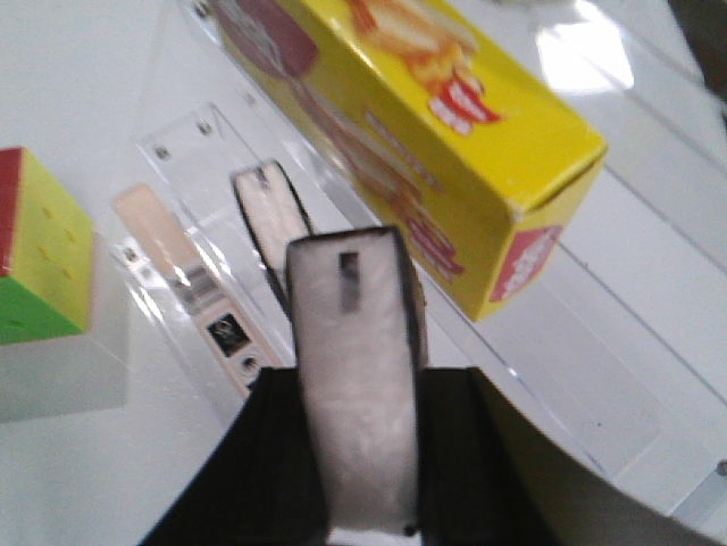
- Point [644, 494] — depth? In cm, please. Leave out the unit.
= 34.0
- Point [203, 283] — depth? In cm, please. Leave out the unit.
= 30.4
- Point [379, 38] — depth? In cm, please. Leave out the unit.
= 17.7
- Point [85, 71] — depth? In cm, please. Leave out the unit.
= 49.4
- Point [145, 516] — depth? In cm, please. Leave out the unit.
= 33.6
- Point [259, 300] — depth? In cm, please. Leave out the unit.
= 39.5
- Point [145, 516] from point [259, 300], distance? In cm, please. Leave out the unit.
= 14.8
